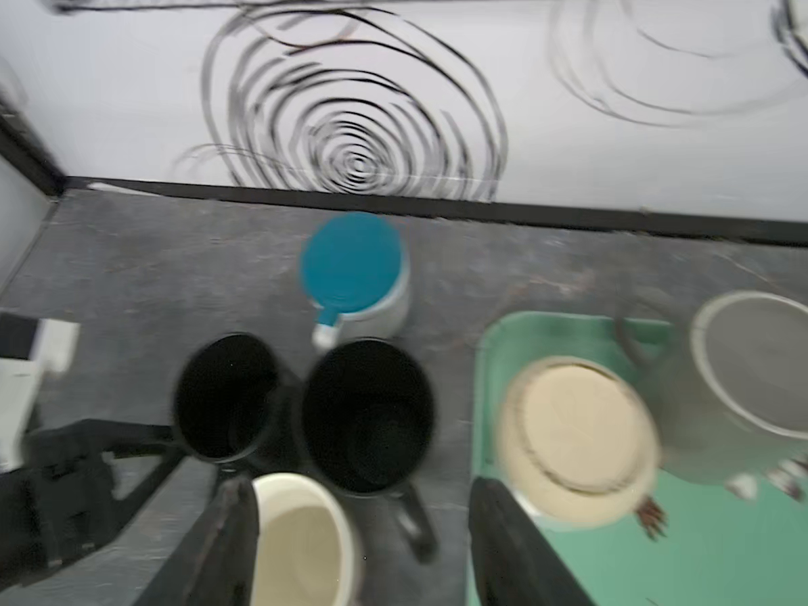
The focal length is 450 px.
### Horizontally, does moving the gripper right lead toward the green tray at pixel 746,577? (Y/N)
Y

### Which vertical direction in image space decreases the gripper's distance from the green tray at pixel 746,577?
down

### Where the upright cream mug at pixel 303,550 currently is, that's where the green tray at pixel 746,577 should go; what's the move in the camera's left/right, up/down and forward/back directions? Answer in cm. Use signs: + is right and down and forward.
(-27.0, -2.9, -2.0)

